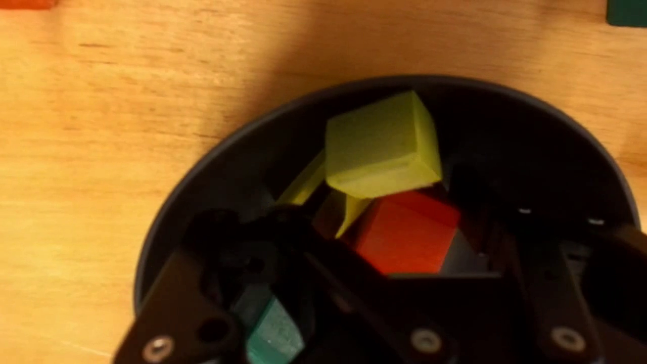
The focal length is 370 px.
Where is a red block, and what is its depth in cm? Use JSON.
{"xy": [410, 233], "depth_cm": 15.2}
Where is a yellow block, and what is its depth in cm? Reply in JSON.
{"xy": [377, 142], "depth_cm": 12.2}
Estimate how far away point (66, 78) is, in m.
0.148
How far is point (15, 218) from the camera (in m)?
0.168
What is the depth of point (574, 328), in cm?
7.1
